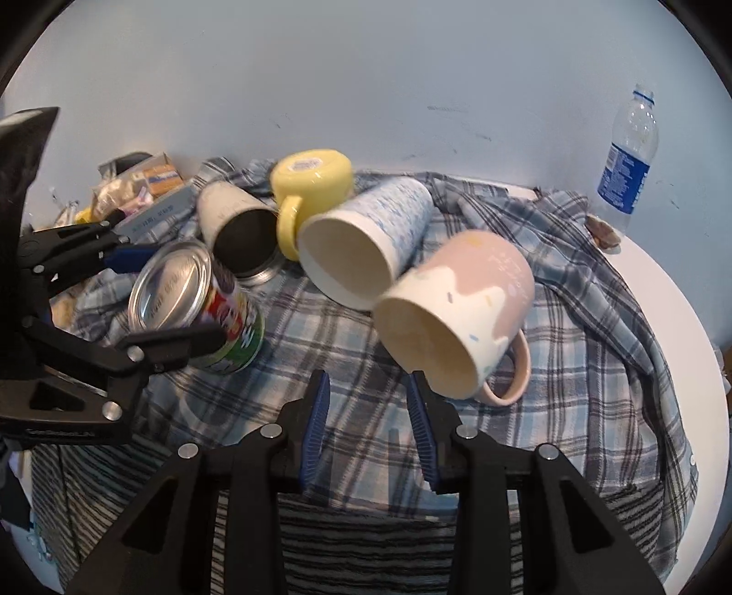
Input: how far away is the plaid cloth seen at column 572, row 292 from the camera in this shot
Answer in a sentence.
Output: I'd estimate 8.6 inches.
Input: What margin of depth does the white tumbler seen at column 238, row 229 have over the spot at pixel column 329, row 213? Tell me briefly.
Output: Roughly 1.7 inches.
Input: which is deeper the blue-speckled cup seen at column 366, row 243 or the can seen at column 201, row 301
Answer in a sentence.
Output: The more distant is the blue-speckled cup.
Input: What is the distance between the camera and the yellow mug seen at column 310, row 183? Tell me briefly.
Output: 9.3 inches from the camera.
Input: Depth to the spot at pixel column 528, row 172, please. Answer in a sentence.
Output: That's 14.3 inches.
Input: At what distance from the camera does the spot at pixel column 189, row 248 appear? Tell me briefly.
Output: About 5.0 inches.
Input: How far back from the lens is the spot at pixel column 367, row 389? Answer in a sentence.
Output: It's about 7.8 inches away.
Input: How far is the spot at pixel column 146, row 347 from where the picture was taken? Answer in a sentence.
Output: It's 3.5 inches away.
